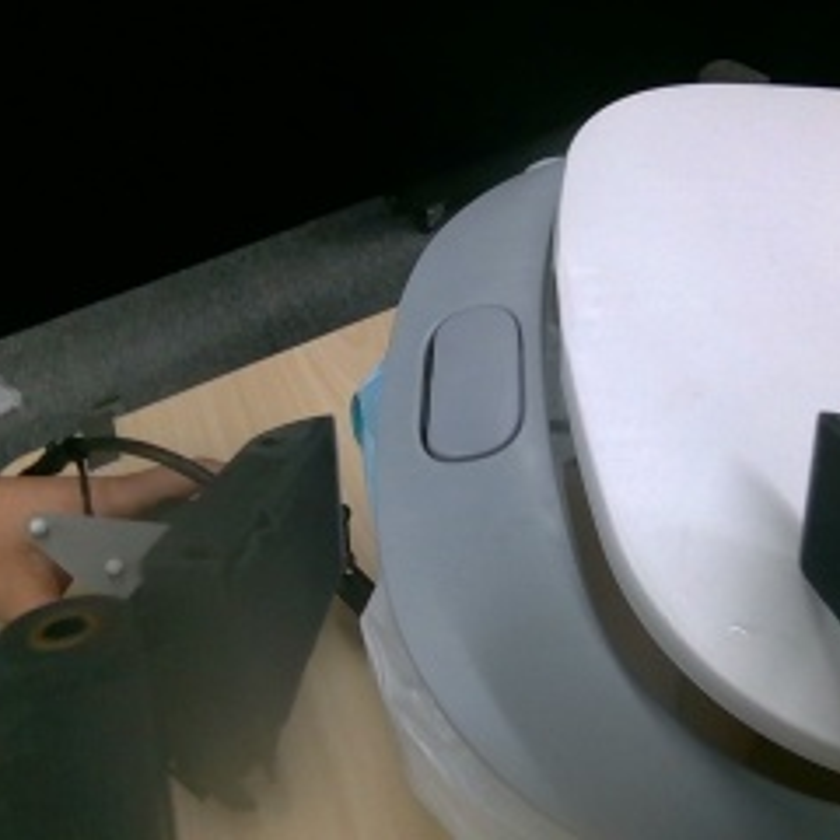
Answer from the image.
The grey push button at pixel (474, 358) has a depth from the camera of 161 millimeters.
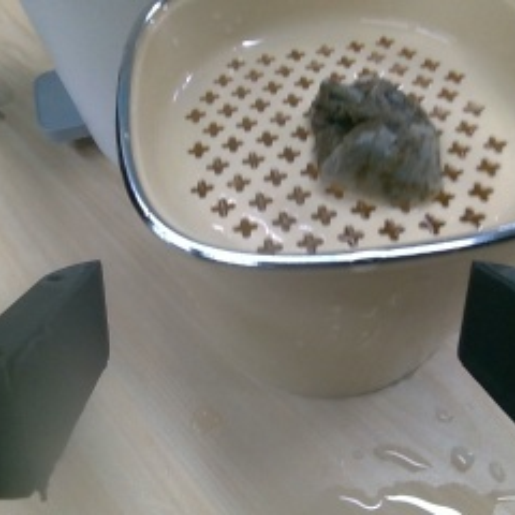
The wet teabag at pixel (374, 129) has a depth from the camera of 146 millimeters.
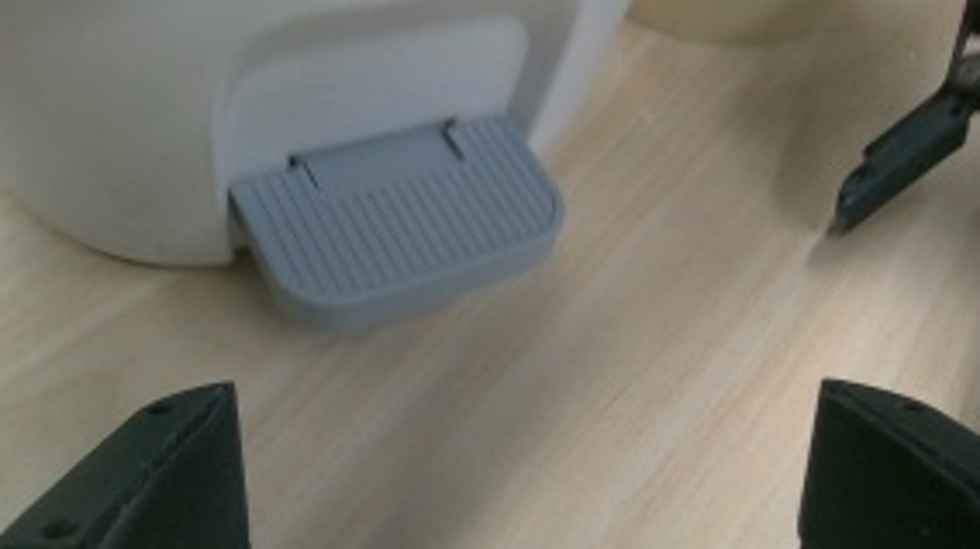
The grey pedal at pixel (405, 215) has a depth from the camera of 159 millimeters.
